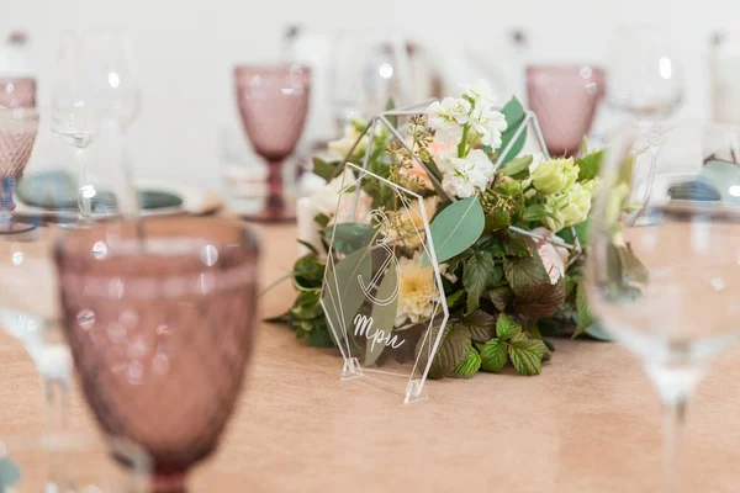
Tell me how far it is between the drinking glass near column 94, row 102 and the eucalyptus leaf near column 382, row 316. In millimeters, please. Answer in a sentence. Between the drinking glass near column 94, row 102 and the eucalyptus leaf near column 382, row 316, the distance is 598 mm.
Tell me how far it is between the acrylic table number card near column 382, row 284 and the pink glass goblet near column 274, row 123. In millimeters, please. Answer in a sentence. Between the acrylic table number card near column 382, row 284 and the pink glass goblet near column 274, row 123, the distance is 683 mm.
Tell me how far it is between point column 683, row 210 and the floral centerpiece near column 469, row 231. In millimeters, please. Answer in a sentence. Between point column 683, row 210 and the floral centerpiece near column 469, row 231, the distance is 240 mm.
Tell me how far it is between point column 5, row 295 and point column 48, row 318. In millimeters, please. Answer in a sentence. Between point column 5, row 295 and point column 48, row 318, the distance is 38 mm.
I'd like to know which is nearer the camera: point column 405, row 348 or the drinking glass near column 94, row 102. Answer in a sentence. The nearer to the camera, of point column 405, row 348 and the drinking glass near column 94, row 102, is point column 405, row 348.
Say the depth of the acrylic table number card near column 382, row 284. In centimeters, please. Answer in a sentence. Relative to the camera, the acrylic table number card near column 382, row 284 sits at a depth of 114.7 cm.
